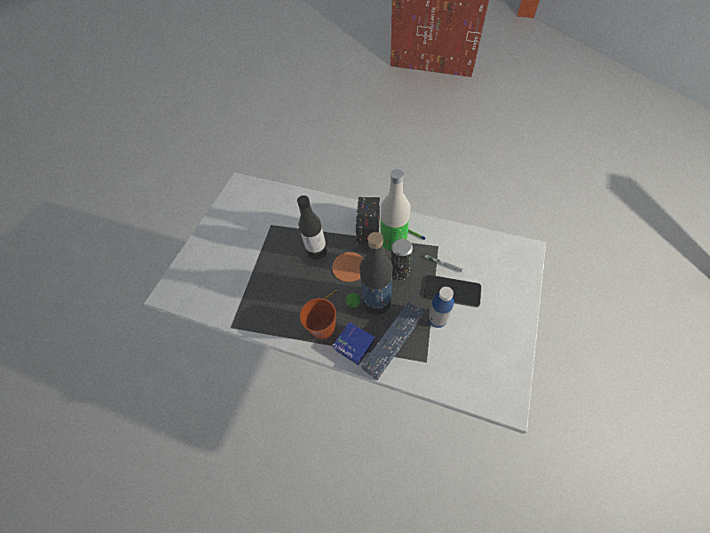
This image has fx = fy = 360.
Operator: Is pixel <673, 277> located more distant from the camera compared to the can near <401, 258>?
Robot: yes
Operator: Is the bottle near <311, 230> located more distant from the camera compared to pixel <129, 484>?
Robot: no
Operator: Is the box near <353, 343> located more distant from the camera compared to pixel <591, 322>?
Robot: no
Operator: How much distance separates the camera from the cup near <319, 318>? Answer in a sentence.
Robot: The depth is 97.1 cm.
